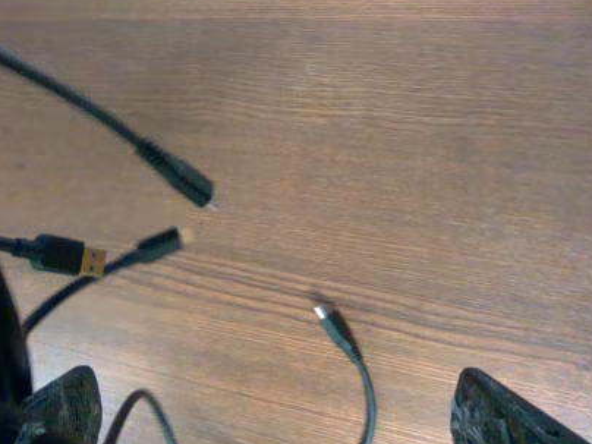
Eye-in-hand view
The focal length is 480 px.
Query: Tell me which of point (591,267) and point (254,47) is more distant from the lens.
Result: Between point (254,47) and point (591,267), the one that lies farther from the camera is point (254,47).
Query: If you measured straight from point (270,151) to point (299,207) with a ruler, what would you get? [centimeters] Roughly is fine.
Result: Point (270,151) and point (299,207) are 6 centimeters apart.
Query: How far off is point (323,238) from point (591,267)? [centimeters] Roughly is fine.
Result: Measured point to point, point (591,267) and point (323,238) are 20 centimeters apart.
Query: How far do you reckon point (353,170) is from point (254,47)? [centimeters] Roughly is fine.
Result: Between point (353,170) and point (254,47), the distance is 16 centimeters.
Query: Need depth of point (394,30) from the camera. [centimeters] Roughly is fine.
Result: In camera coordinates, point (394,30) has a depth of 43 centimeters.
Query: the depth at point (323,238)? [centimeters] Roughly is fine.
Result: Looking through the camera, point (323,238) is about 40 centimeters away.
